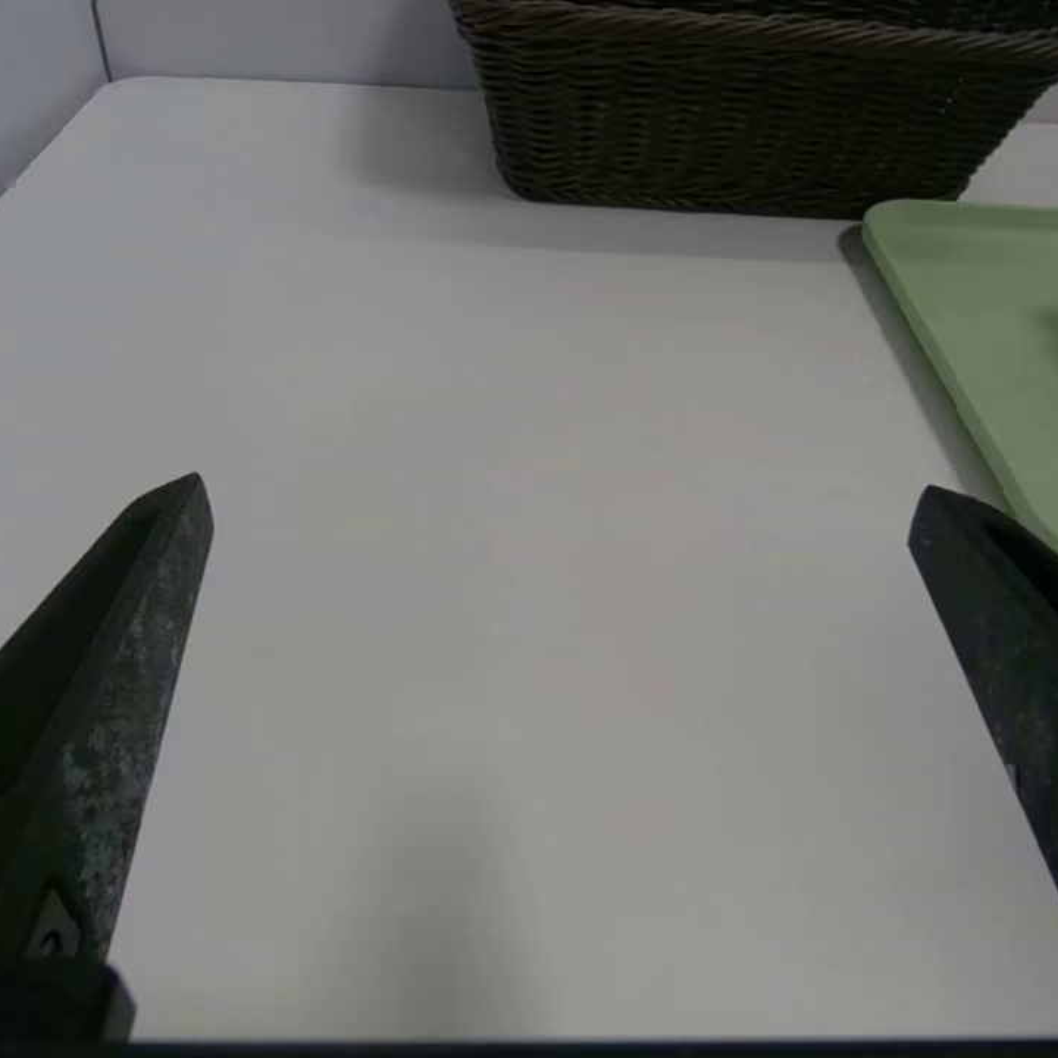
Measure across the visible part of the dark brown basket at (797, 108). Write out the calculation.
Physical size ≈ 24.6 cm
Opposite edges: (488, 109), (1029, 109)
Size in pixels = 1029 - 488 = 541 px
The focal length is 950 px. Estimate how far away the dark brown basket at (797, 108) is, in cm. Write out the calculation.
Distance = focal length * physical size / size in pixels = 950 * 24.6 / 541 = 43.2 cm
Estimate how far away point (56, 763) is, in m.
0.075
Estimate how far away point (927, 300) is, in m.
0.421
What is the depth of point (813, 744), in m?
0.251
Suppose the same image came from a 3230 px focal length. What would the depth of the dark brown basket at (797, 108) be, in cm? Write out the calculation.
Distance = focal length * physical size / size in pixels = 3230 * 24.6 / 541 = 146.9 cm
